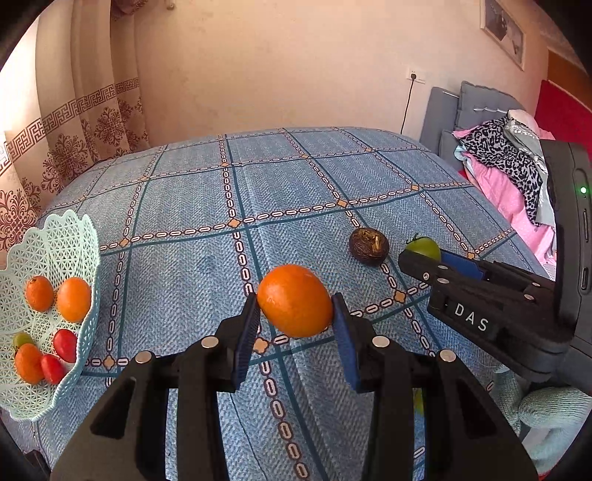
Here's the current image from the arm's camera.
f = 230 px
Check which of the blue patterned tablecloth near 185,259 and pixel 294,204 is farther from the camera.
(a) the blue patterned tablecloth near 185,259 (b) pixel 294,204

b

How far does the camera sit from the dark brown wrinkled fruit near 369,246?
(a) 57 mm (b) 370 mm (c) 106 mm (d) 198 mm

d

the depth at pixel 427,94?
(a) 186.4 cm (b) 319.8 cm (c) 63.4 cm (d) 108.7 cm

d

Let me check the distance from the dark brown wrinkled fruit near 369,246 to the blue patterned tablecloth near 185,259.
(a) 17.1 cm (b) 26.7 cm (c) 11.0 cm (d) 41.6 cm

a

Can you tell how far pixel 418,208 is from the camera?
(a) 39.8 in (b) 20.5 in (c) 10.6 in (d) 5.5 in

c

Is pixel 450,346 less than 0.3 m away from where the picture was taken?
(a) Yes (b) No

a

